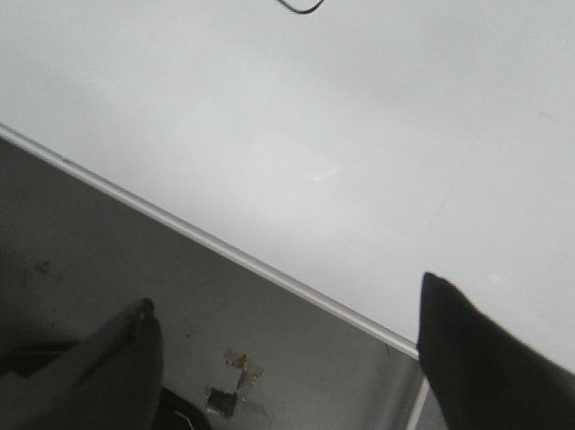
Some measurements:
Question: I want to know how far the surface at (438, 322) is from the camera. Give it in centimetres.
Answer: 10.4 centimetres

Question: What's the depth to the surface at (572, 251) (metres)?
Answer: 0.344 metres

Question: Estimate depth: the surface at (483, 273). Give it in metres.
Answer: 0.383 metres

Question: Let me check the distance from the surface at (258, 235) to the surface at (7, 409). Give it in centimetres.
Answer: 38.2 centimetres

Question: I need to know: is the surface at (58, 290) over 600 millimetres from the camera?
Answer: Yes

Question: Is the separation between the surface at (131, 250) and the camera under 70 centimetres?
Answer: No

